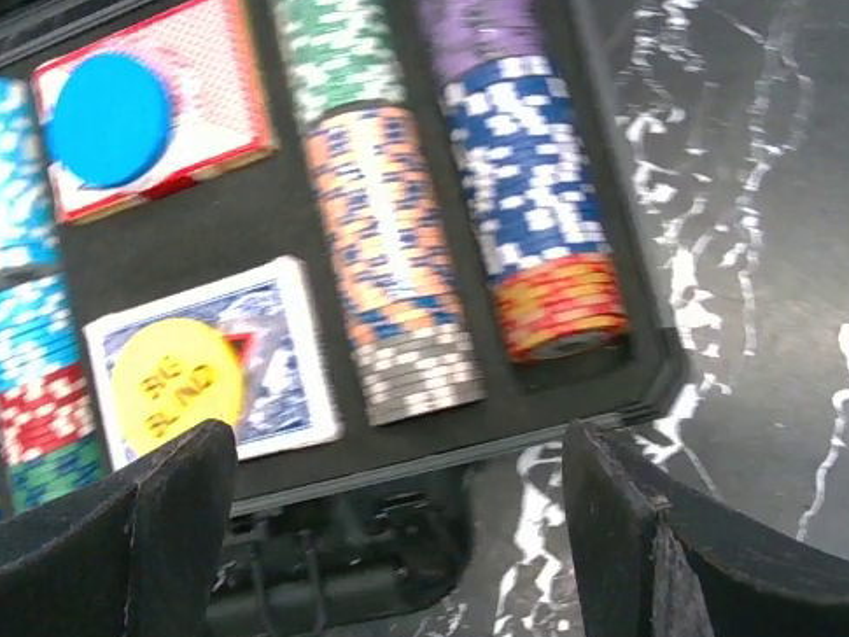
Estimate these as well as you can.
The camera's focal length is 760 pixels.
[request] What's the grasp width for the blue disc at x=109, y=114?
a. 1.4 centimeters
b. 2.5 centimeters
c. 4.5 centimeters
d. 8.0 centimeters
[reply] c
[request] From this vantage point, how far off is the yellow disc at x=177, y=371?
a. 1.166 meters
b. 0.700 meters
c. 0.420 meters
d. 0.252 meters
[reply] d
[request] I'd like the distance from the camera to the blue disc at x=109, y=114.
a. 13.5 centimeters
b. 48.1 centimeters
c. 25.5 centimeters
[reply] c
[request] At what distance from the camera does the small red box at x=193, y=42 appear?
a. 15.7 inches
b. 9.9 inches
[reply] b
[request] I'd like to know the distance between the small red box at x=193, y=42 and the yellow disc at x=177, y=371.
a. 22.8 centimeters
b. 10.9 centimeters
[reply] b
